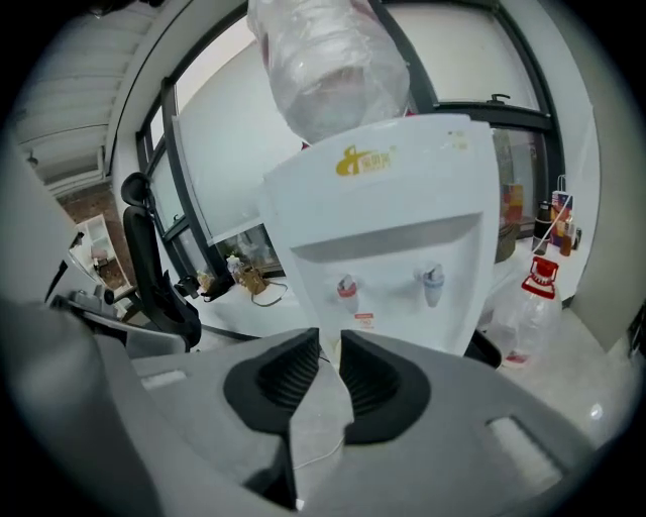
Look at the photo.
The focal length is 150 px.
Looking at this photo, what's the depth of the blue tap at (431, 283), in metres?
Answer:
That's 0.155 metres.
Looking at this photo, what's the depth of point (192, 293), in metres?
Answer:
That's 1.117 metres.
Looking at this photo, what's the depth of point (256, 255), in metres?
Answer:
That's 1.159 metres.
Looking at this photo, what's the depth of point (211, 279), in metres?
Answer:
That's 1.223 metres.
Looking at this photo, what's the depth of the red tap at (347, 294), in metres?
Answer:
That's 0.192 metres.
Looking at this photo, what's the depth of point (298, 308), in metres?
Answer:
That's 0.690 metres.
